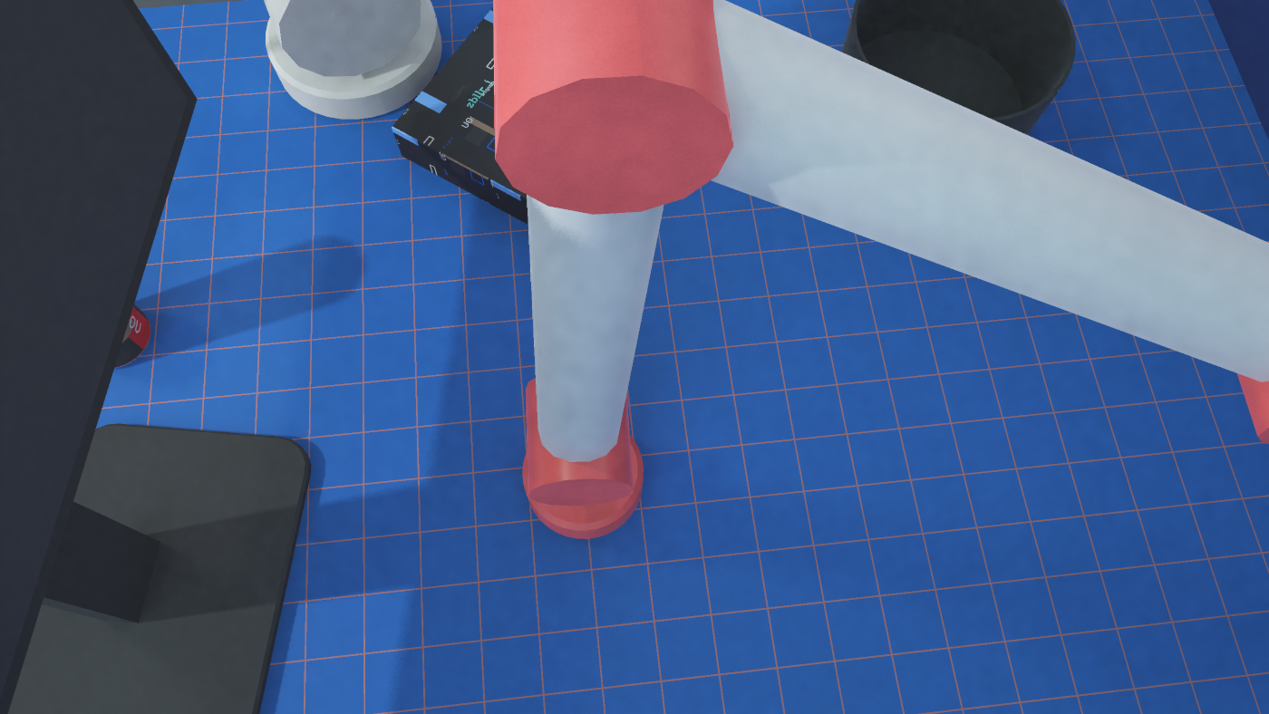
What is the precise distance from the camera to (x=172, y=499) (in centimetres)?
68.0

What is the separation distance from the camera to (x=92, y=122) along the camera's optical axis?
1.757 ft

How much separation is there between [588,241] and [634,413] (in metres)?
0.402

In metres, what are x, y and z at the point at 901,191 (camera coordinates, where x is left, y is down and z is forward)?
(-0.079, -0.049, 0.287)

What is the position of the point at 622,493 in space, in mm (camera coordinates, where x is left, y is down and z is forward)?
(8, 84, 596)

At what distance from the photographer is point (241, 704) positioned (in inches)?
24.75

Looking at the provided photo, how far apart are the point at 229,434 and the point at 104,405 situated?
0.104 m

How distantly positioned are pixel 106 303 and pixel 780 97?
0.459m

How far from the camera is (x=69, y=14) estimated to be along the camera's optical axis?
508 millimetres

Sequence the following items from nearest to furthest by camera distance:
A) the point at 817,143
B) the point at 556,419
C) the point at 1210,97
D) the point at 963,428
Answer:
the point at 817,143 < the point at 556,419 < the point at 963,428 < the point at 1210,97

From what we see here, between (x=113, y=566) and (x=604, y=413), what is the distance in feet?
1.151

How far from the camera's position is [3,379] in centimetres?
47.9

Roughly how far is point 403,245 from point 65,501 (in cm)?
31.7

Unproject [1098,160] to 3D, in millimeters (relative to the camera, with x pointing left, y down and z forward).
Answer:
(-388, -164, 808)

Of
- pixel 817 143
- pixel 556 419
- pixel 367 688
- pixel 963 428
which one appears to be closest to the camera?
pixel 817 143

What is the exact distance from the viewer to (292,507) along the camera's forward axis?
67.9 centimetres

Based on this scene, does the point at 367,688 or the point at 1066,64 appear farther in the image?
the point at 1066,64

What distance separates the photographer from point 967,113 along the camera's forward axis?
300mm

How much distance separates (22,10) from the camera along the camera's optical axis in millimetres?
472

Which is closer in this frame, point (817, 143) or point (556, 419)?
point (817, 143)

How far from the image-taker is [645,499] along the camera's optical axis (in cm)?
69.3

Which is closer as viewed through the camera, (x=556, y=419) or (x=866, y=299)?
(x=556, y=419)

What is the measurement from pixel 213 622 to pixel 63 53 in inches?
14.44
